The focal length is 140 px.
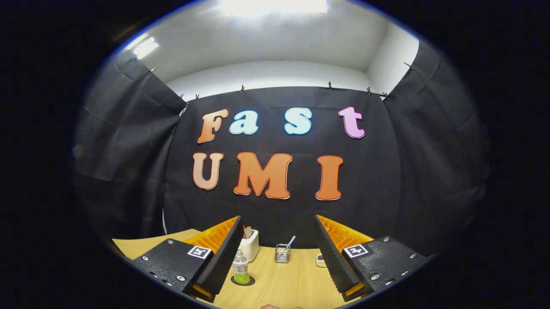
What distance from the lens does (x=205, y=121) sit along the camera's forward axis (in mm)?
1036

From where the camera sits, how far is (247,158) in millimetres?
872

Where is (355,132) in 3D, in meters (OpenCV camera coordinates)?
(0.517, -0.211, 0.819)

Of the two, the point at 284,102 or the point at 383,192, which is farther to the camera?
the point at 284,102

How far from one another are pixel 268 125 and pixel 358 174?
684 mm

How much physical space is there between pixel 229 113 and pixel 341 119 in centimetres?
84.4

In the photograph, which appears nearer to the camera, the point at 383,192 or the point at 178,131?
the point at 383,192

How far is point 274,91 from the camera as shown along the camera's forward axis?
1.02m

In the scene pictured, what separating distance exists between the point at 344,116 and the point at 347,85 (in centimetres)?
88.8

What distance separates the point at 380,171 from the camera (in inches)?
28.28

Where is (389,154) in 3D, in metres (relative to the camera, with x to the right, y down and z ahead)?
(0.760, -0.042, 0.736)

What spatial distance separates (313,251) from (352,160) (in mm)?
639

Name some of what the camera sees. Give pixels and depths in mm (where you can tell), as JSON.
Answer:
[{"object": "dark coaster", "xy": [251, 281]}, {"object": "white holder", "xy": [250, 244], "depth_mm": 506}, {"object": "small mesh cup", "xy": [282, 253]}, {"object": "table", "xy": [283, 279]}]

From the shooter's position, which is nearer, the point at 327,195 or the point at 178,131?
the point at 327,195

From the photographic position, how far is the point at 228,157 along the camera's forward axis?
0.91 metres

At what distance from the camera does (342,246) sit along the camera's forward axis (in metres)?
0.08

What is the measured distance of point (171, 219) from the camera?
837mm

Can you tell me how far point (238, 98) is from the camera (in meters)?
1.06
